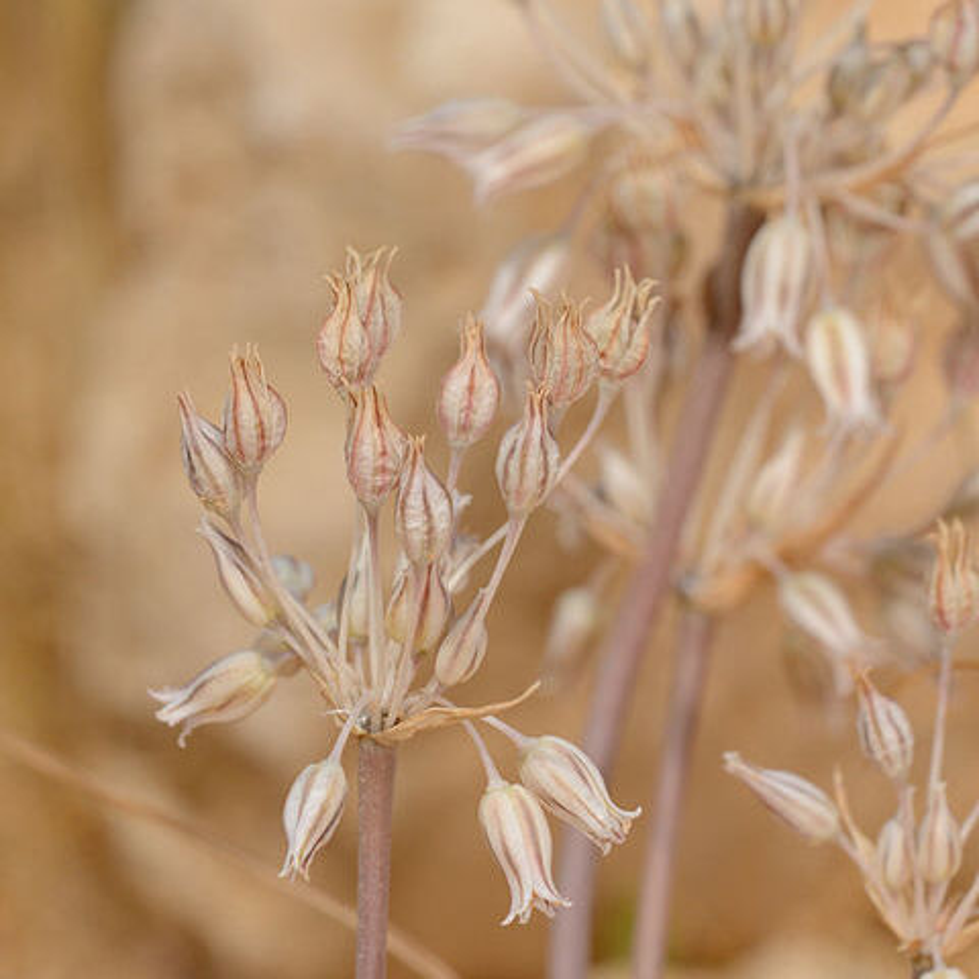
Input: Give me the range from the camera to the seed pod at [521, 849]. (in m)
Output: 0.149 m
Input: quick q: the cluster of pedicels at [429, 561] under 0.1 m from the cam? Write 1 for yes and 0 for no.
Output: 0
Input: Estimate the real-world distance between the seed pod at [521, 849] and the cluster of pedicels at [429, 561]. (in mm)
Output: 16 mm
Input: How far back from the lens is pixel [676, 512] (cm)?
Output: 19.5 cm
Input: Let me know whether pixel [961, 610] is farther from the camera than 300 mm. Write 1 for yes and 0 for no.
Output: 0
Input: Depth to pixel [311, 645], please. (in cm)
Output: 15.1 cm
